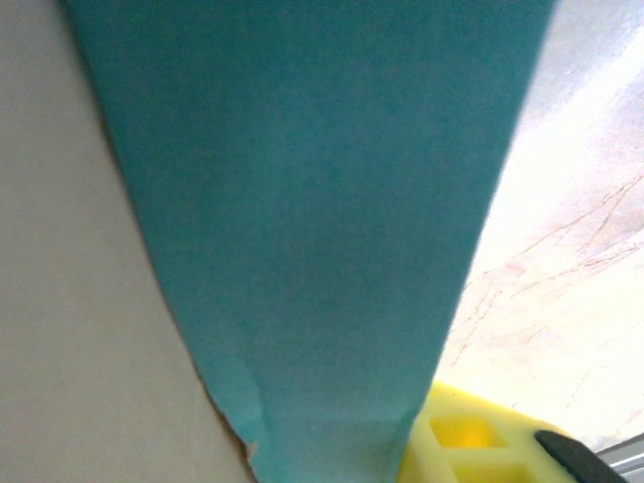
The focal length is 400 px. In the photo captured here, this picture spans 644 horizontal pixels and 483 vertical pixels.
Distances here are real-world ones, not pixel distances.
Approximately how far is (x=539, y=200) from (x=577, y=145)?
0.091 ft

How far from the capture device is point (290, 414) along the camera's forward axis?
77 millimetres

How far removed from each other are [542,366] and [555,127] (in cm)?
16.9

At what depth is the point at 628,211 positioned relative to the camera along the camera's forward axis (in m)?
0.171

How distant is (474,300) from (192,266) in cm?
19.5

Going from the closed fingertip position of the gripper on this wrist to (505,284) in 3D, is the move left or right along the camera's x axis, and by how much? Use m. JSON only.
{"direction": "right", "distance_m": 0.099}

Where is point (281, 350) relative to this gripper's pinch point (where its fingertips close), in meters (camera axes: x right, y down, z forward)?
(-0.008, -0.016, -0.021)

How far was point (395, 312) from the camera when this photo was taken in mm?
67

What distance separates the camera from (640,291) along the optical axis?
0.651ft

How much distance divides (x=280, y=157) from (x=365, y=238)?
0.060ft

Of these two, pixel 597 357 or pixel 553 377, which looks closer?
pixel 597 357

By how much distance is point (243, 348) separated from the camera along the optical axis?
0.234ft

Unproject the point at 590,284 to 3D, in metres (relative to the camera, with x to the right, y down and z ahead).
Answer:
(0.140, 0.021, 0.201)

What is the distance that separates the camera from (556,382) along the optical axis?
0.262m

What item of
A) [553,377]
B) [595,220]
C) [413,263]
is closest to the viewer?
[413,263]

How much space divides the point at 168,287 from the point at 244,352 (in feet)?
0.060

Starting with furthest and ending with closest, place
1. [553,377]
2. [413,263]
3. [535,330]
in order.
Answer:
[553,377]
[535,330]
[413,263]

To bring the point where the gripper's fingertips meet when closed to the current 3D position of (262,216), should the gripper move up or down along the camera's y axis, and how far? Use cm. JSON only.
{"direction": "up", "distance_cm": 3.9}

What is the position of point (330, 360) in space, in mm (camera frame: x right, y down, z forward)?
(2, 21, 71)

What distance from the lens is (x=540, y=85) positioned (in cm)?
14.3

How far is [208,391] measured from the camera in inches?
2.90

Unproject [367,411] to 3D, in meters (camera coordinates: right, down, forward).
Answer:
(0.010, 0.032, 0.075)

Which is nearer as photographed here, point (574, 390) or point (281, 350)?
point (281, 350)

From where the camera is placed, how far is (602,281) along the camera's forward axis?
19.8 centimetres

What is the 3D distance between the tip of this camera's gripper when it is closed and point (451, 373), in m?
0.211

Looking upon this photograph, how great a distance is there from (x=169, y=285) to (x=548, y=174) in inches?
6.38
